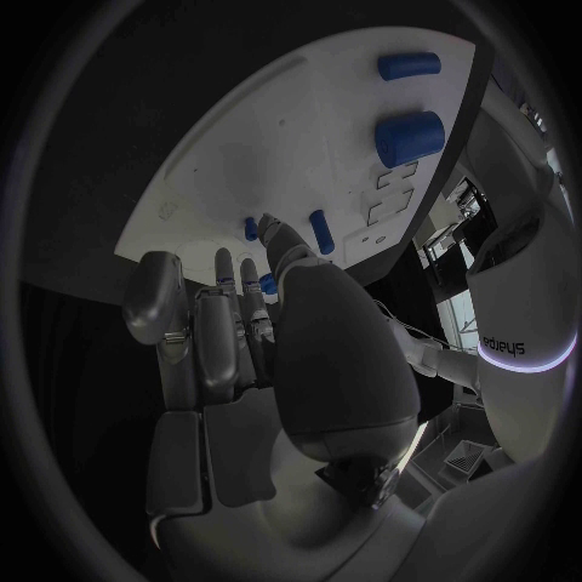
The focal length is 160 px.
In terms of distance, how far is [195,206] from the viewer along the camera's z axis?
0.110 meters

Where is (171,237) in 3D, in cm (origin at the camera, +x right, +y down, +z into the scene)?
(-11.6, -4.3, 13.7)

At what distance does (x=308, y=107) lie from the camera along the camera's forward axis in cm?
7.3

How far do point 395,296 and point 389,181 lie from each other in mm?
1410

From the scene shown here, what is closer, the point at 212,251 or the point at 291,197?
the point at 291,197

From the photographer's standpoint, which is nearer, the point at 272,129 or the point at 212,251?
the point at 272,129

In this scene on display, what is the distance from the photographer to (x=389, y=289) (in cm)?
128.7

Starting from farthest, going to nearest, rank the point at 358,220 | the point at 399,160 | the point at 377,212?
the point at 358,220 > the point at 377,212 > the point at 399,160

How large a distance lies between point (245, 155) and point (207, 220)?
61mm

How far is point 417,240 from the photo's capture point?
3.950ft

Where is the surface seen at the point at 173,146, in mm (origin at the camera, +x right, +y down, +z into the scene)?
(-75, -77, 77)

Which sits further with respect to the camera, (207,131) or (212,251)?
(212,251)

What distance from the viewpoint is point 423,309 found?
44.46 inches

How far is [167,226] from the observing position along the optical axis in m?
0.124

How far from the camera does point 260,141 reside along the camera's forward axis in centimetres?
8.5

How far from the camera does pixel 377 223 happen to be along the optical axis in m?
0.231

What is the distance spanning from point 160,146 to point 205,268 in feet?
0.484

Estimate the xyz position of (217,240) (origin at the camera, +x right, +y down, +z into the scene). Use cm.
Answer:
(-7.5, -4.3, 16.5)

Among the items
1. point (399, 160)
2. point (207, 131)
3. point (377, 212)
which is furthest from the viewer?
point (377, 212)

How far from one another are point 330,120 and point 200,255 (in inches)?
6.79

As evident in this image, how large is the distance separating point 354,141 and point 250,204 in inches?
3.99

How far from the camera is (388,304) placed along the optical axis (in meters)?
1.283

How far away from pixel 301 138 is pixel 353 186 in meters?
0.095
